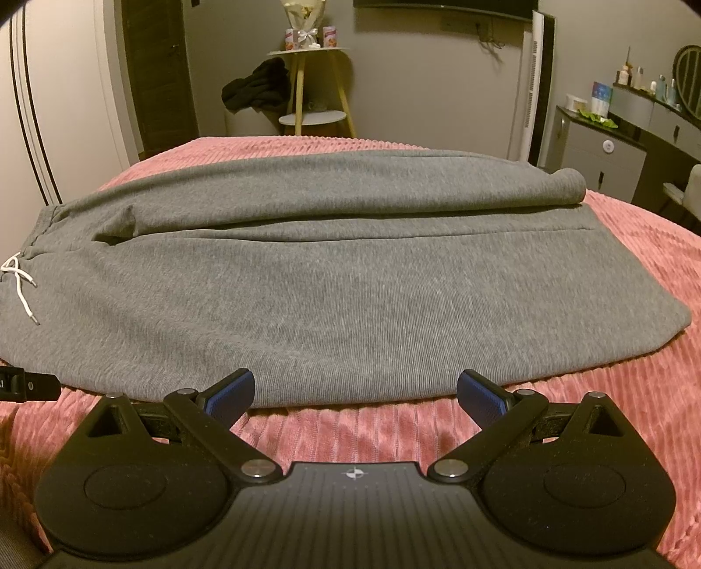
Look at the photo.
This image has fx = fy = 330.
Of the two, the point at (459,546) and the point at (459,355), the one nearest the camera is the point at (459,546).
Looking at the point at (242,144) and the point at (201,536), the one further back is the point at (242,144).
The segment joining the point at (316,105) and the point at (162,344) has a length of 196.8 cm.
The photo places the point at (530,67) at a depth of 119.6 cm.
